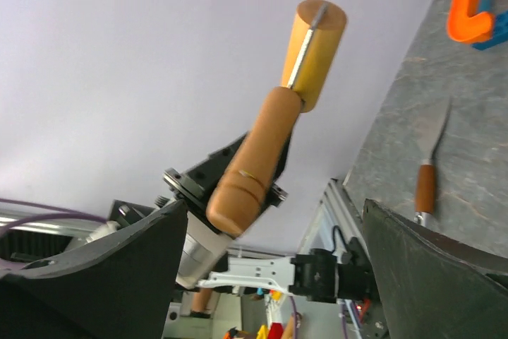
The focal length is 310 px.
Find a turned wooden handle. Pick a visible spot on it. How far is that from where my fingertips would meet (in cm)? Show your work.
Where the fingertips would meet: at (274, 205), depth ≈ 14.9 cm
Turned wooden handle: at (427, 173), depth ≈ 46.6 cm
Ahead = object depth - fingertip depth = 46.6 - 14.9 = 31.7 cm
Right of the fingertips ≈ 23.2 cm
Down from the fingertips ≈ -1.3 cm
Total distance = sqrt(ahead^2 + right^2 + down^2) = sqrt(31.7^2 + 23.2^2 + (-1.3)^2) = 39.3 cm
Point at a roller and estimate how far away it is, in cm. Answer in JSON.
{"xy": [238, 197], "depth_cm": 18.2}
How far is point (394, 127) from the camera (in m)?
0.602
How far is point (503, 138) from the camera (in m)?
0.377
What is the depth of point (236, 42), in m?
0.622
